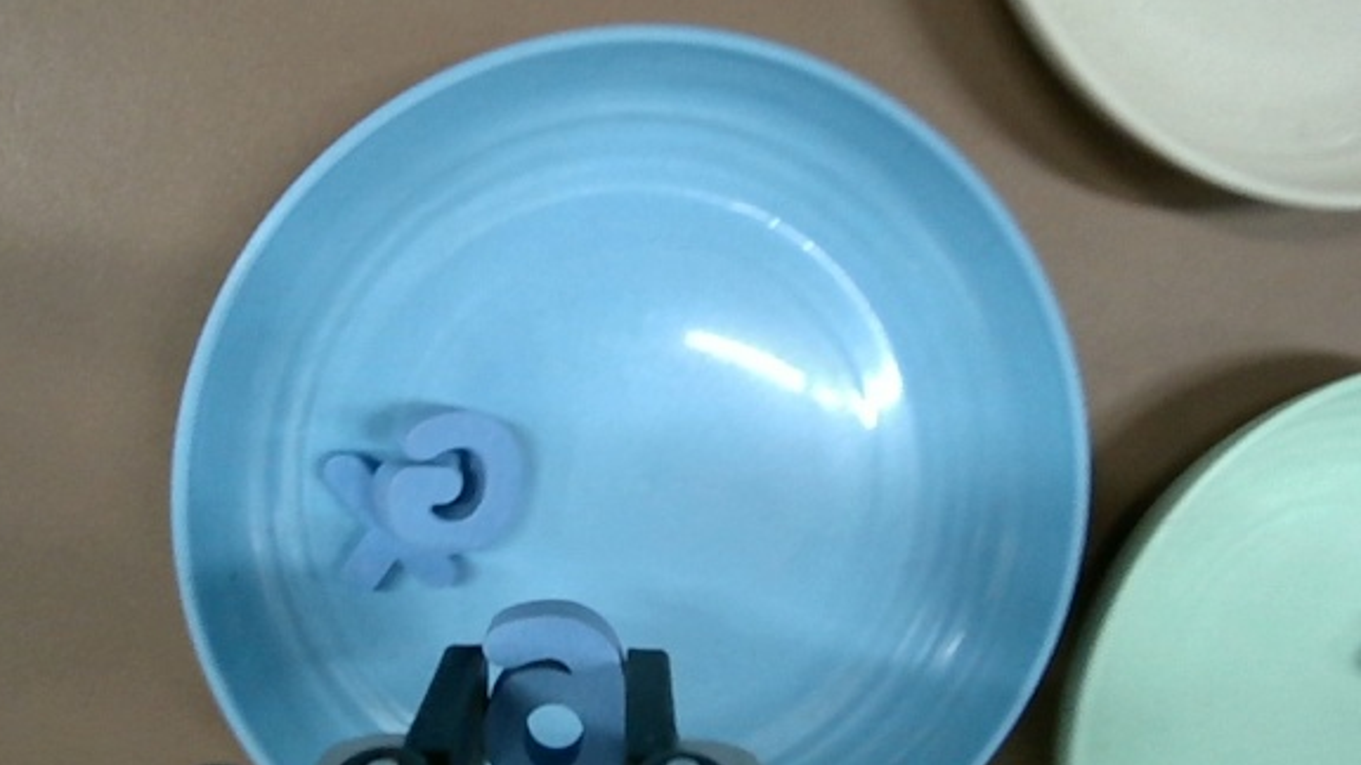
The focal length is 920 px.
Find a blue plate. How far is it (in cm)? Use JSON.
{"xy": [759, 327], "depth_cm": 21.9}
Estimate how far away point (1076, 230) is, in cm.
23.4
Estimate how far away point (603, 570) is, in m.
0.218
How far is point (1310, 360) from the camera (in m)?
0.247
